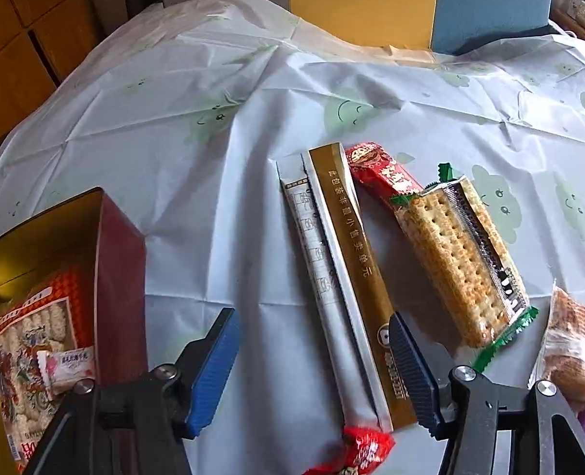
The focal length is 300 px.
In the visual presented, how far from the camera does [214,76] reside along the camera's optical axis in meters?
0.27

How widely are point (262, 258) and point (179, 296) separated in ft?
0.18

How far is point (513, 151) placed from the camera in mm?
197

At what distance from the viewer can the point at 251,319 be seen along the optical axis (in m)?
0.15

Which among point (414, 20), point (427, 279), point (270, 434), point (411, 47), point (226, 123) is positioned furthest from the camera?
point (411, 47)

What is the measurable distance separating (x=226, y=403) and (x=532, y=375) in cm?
17.2

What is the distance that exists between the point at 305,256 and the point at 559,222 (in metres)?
0.20

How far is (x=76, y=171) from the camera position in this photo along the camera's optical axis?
0.785 feet

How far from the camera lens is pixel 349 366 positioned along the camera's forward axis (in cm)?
13.1

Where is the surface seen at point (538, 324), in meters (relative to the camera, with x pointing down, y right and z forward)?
(0.056, 0.152, 0.133)

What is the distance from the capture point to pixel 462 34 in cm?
55.3

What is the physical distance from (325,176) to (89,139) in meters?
0.27

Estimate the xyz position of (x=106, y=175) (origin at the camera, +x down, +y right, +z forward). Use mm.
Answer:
(-54, -169, 226)

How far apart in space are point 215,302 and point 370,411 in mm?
100

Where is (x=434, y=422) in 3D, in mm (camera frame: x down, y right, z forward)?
(48, 36, 60)

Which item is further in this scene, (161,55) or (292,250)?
(161,55)

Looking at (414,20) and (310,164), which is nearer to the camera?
(310,164)

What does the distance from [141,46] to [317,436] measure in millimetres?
575

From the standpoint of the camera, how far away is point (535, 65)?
450 millimetres

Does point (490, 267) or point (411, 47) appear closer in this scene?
point (490, 267)

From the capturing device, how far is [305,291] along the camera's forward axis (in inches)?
6.05

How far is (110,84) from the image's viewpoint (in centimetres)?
31.1

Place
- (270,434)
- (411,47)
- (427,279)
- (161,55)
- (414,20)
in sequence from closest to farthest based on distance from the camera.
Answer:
(270,434)
(427,279)
(161,55)
(414,20)
(411,47)
